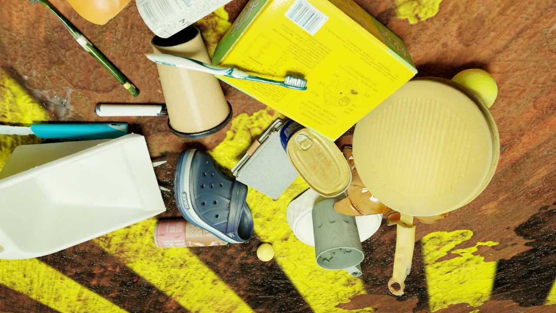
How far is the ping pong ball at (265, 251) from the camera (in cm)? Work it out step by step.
Opposite edges: (265, 243), (265, 261)
Physical span: about 4.3 cm
Span in the image = 261 - 243 = 18 px
Focal length: about 400 px
Distance = focal length * physical span / span in the image = 400 * 4.3 / 18 = 95.6 cm
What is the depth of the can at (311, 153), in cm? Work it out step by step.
Opposite edges: (286, 122), (344, 192)
Physical span: about 14.5 cm
Span in the image = sqrt((344 - 286)^2 + (192 - 122)^2) = 91 px
Distance = focal length * physical span / span in the image = 400 * 14.5 / 91 = 63.7 cm
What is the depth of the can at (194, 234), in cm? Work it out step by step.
Opposite edges: (154, 242), (227, 242)
Physical span: about 15.1 cm
Span in the image = 227 - 154 = 73 px
Distance = focal length * physical span / span in the image = 400 * 15.1 / 73 = 82.7 cm
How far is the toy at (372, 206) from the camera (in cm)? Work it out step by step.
Opposite edges: (342, 148), (446, 217)
Physical span: about 21.9 cm
Span in the image = sqrt((446 - 342)^2 + (217 - 148)^2) = 125 px
Distance = focal length * physical span / span in the image = 400 * 21.9 / 125 = 70.1 cm
